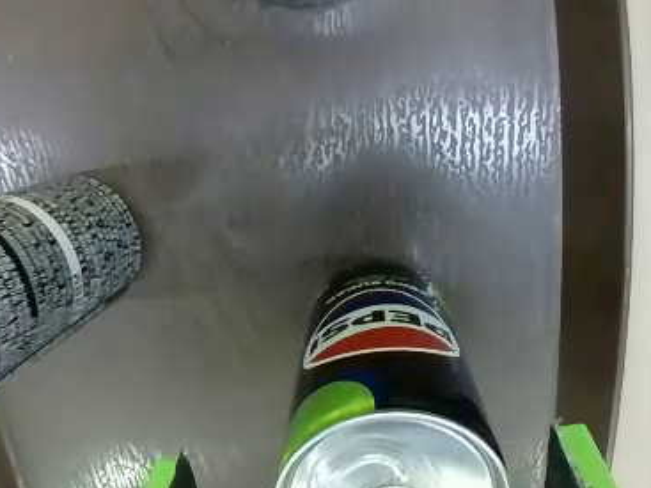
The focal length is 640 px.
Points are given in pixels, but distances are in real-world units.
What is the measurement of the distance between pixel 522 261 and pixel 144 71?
161 millimetres

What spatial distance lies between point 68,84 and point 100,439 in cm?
14.4

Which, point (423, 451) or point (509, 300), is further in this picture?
point (509, 300)

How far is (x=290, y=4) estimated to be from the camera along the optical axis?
0.214 metres

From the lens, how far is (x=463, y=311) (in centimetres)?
24.9

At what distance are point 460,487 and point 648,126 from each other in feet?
0.586

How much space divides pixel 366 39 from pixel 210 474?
183mm

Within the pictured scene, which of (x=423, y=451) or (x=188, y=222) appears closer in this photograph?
(x=423, y=451)

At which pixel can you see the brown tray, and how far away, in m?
(282, 164), 0.234 m

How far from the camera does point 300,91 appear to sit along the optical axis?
228 mm

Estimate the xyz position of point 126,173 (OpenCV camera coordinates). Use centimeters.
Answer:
(-7.3, -2.7, 22.9)

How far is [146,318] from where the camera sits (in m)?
0.239

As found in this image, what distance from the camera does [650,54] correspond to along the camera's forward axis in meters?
0.231

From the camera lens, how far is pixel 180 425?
248 mm

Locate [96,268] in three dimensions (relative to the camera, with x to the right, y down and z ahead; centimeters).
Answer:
(-7.1, 0.7, 19.3)

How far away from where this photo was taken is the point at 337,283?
232 mm

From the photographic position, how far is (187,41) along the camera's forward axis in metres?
0.219
